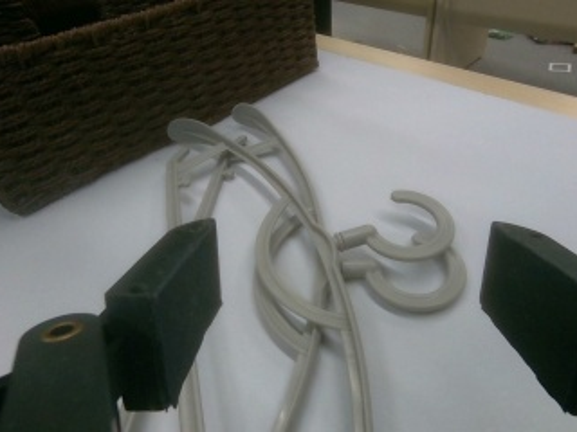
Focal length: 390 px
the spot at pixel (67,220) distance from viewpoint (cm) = 33
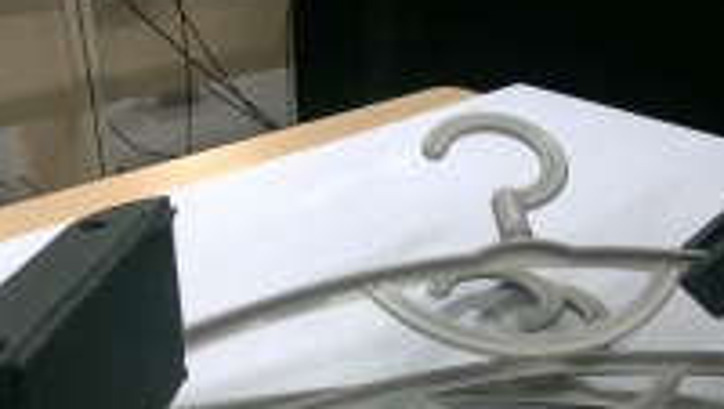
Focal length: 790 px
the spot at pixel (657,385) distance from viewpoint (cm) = 31
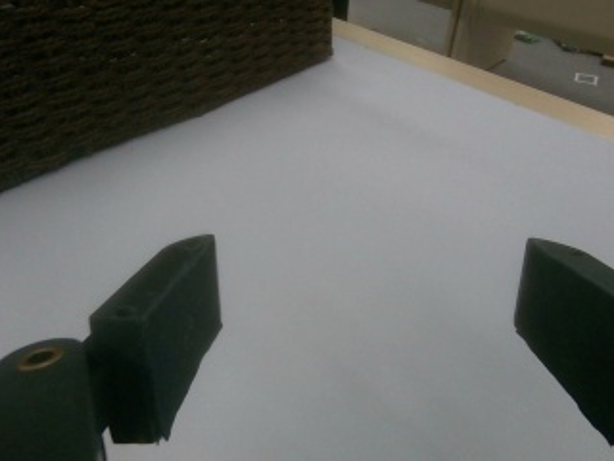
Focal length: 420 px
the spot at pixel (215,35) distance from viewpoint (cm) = 37
